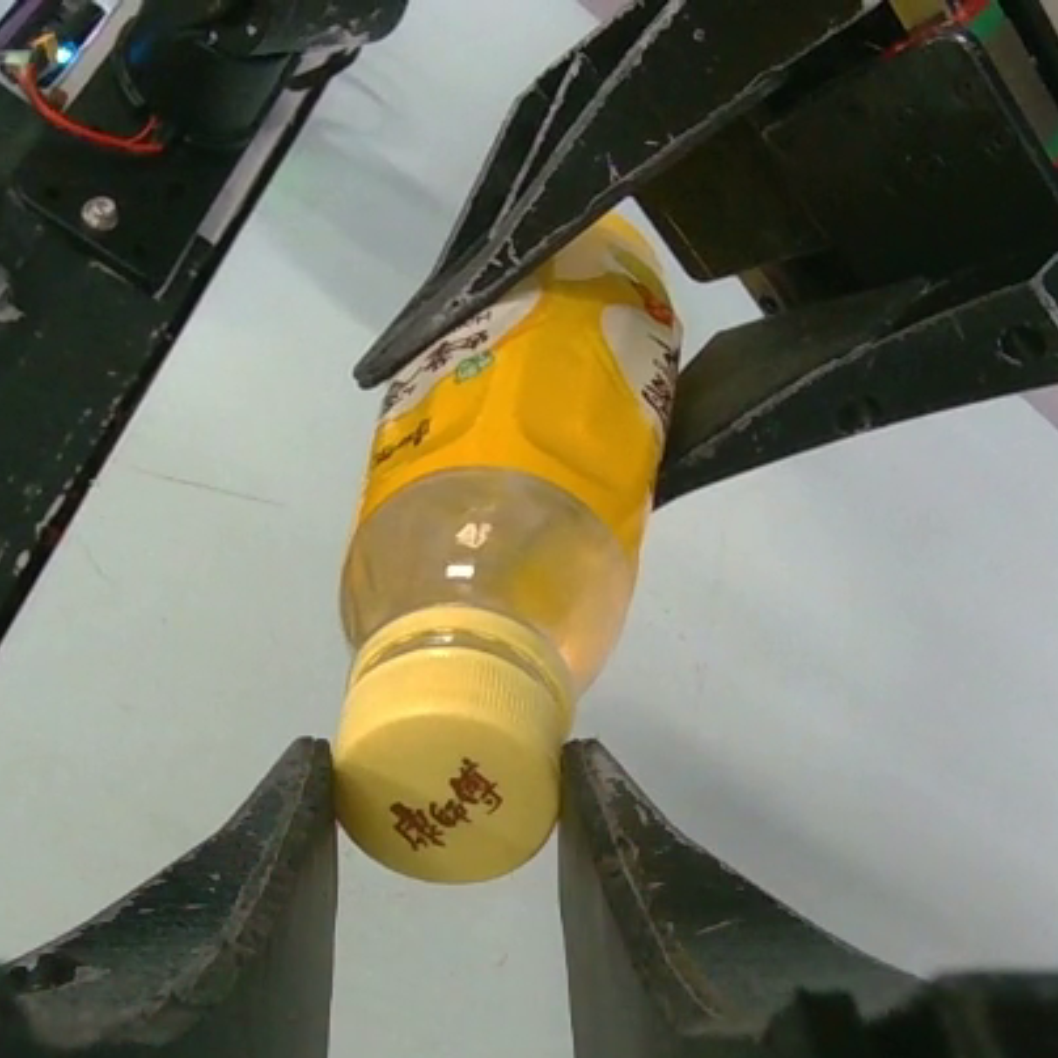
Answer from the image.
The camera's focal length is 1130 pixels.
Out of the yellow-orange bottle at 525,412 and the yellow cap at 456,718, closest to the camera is the yellow cap.
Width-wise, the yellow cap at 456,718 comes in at 25 millimeters.
